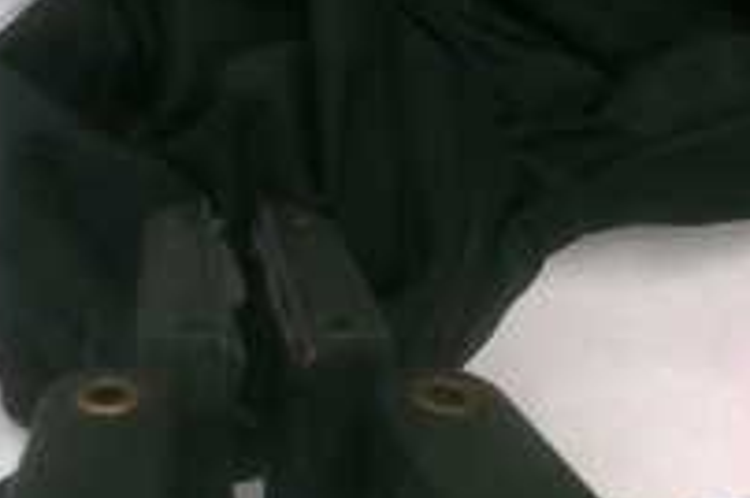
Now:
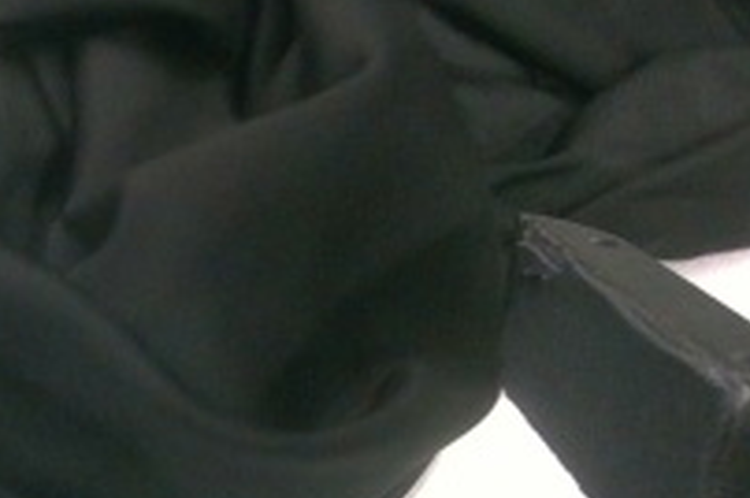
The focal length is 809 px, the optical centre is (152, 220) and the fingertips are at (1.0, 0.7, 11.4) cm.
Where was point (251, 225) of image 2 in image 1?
[319, 145]
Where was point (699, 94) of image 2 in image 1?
[725, 73]
